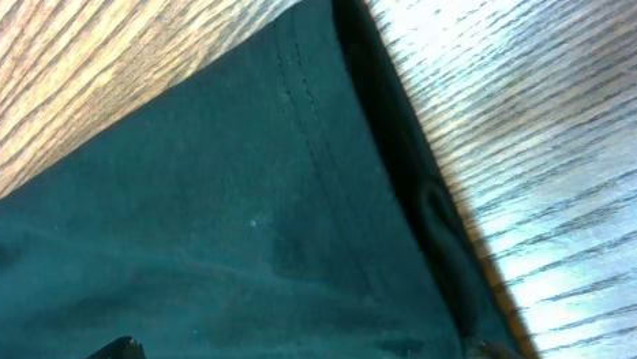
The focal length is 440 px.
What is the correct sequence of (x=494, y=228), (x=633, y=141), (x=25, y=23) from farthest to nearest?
(x=25, y=23)
(x=494, y=228)
(x=633, y=141)

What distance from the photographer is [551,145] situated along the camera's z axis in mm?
126

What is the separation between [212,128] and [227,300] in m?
0.077

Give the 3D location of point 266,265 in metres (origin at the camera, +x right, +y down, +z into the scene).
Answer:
(-0.020, 0.033, 0.169)

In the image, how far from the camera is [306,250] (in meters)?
0.162

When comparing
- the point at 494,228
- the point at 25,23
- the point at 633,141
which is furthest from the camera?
the point at 25,23

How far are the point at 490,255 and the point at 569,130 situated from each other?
0.046 meters

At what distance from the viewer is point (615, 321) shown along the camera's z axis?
137mm

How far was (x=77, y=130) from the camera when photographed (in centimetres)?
19.7

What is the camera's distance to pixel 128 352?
0.085 meters

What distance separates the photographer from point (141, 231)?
7.45 inches

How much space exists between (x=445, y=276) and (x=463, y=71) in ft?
0.218

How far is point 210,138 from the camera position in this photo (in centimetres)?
16.2

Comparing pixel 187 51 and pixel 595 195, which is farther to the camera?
pixel 187 51

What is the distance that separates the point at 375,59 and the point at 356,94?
0.038ft

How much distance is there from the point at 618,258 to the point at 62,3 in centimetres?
21.4

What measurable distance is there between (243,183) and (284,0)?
2.50 inches

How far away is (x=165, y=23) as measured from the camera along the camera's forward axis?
159 mm

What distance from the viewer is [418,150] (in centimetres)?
13.7

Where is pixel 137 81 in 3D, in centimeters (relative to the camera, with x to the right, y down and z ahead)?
(-7.2, -3.9, 17.4)

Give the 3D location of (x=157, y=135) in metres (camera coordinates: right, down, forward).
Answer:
(-0.063, -0.017, 0.171)

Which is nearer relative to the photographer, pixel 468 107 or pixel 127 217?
pixel 468 107
